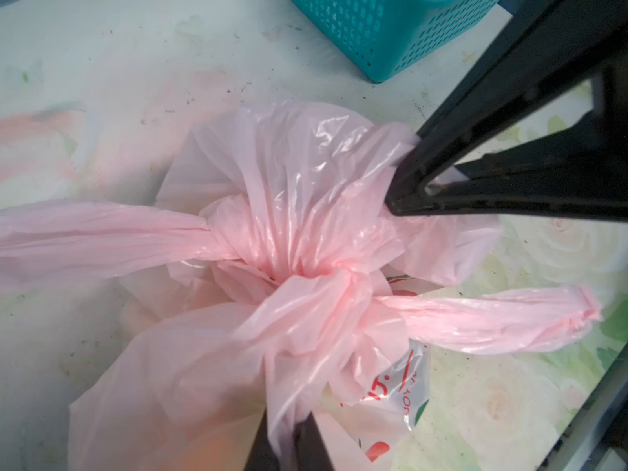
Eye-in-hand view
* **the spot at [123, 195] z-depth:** 24.7 centimetres
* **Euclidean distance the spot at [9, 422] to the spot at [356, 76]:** 45.9 centimetres
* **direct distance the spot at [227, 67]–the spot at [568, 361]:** 45.5 centimetres
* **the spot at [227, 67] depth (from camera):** 32.4 centimetres
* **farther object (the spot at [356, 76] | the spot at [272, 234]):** the spot at [356, 76]
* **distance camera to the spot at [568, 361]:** 26.2 centimetres
